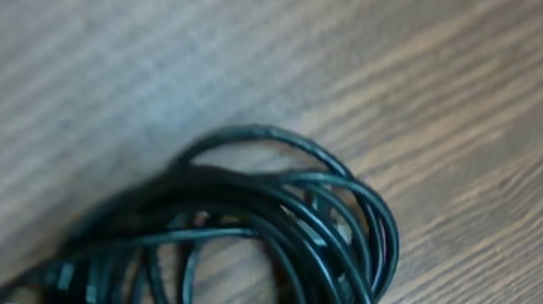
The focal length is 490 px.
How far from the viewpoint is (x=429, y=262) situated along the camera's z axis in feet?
0.668

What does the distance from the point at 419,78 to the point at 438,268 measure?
8.1 centimetres

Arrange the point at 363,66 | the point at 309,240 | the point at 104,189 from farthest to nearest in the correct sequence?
1. the point at 363,66
2. the point at 104,189
3. the point at 309,240

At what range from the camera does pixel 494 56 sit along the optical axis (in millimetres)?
217

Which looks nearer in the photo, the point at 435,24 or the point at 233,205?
the point at 233,205

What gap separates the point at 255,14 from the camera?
0.642ft

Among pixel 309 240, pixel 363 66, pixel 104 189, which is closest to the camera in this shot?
pixel 309 240

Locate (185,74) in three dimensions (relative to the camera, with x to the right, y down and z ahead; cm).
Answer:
(-3.3, -2.9, 18.8)

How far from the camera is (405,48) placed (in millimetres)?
208

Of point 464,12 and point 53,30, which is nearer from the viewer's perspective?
point 53,30

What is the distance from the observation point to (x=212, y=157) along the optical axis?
0.616 ft

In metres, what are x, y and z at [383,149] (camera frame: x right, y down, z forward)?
(0.046, -0.001, 0.203)

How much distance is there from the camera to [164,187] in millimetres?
168

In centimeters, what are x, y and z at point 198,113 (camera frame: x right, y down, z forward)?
(-2.8, -1.4, 18.8)

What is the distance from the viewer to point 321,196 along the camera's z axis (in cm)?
18.5

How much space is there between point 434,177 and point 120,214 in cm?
12.8

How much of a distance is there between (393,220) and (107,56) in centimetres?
12.4

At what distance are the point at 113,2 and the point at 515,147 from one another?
0.582 ft

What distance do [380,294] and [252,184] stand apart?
0.069m

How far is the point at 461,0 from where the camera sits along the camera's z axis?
215 mm

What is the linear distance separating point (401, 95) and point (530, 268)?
0.324 ft

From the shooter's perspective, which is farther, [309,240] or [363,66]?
[363,66]

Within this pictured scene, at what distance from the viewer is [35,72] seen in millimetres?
177
